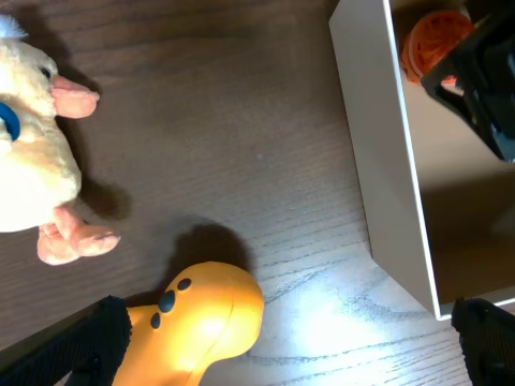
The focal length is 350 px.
Prompt: Work out how much the end effector should move sideways and vertically to point at the yellow toy at x=195, y=330. I need it in cm. Leave out the unit. Use signs: + is right and down.
Response: [-5.5, 9.0]

Prompt: How far is the plush duck displaced sideways from the gripper fingers? I need it in cm. Leave out the unit. Use signs: + is right.
Response: -15.3

Prompt: camera to the plush duck distance pls
I need it in cm. Leave out the unit.
Response: 19.1

Prompt: How much more forward travel do the fingers need to be level with the yellow toy at x=195, y=330? I need it in cm. Leave out the unit.
Response: 7.8

